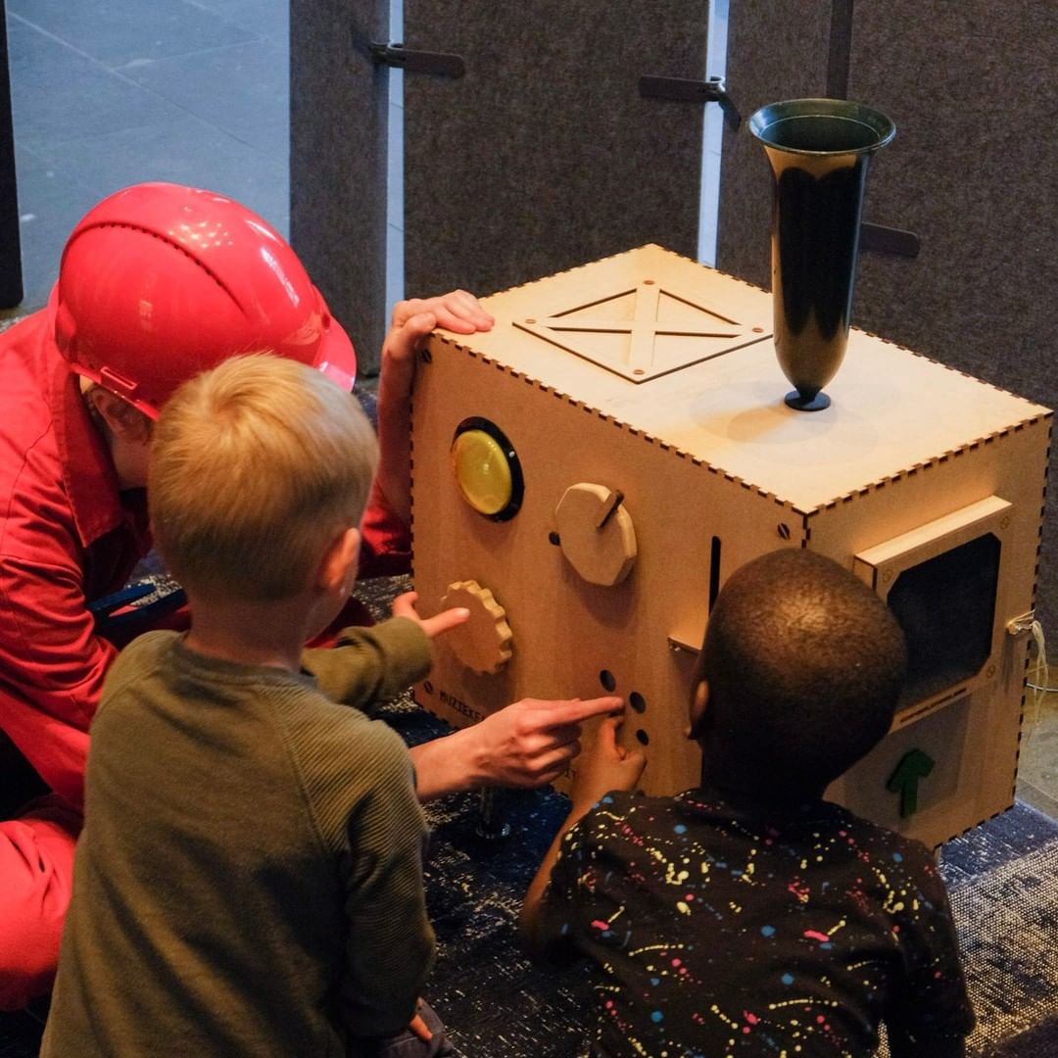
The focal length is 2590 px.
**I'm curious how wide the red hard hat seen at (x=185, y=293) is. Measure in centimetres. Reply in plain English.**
Around 21 centimeters, I'd say.

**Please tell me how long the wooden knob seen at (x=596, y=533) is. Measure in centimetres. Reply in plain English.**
around 9 centimeters

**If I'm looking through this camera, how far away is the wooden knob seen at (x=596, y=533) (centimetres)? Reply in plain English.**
227 centimeters, roughly.

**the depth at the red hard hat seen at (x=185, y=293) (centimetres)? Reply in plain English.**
Around 235 centimeters.

